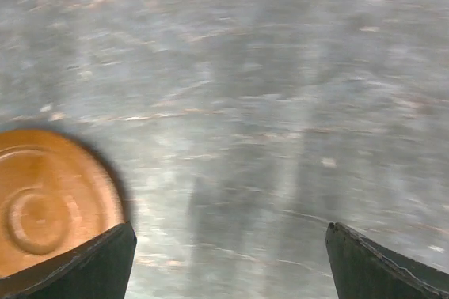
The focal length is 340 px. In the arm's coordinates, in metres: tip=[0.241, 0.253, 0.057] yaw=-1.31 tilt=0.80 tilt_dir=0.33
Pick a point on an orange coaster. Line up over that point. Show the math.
Orange coaster: pixel (32, 202)
Where the gripper would land: (236, 211)
Gap right in the image ≈ -0.121 m
Gap up in the image ≈ 0.005 m
Image right, in the arm's axes = (cos(yaw), sin(yaw)) = (cos(-1.31), sin(-1.31)) = (0.258, -0.966)
Image up, in the arm's axes = (-sin(yaw), cos(yaw)) = (0.966, 0.258)
Move = gap right × image right + gap up × image up = -0.121 × (0.258, -0.966) + 0.005 × (0.966, 0.258) = (-0.026, 0.118) m
Goal = tip + move = (0.241, 0.253) + (-0.026, 0.118) = (0.215, 0.371) m
Length of the move = √((-0.026)² + 0.118²) = 0.121 m
Lined up to begin with (within 0.02 m)? 0.121 ≥ 0.02, so no
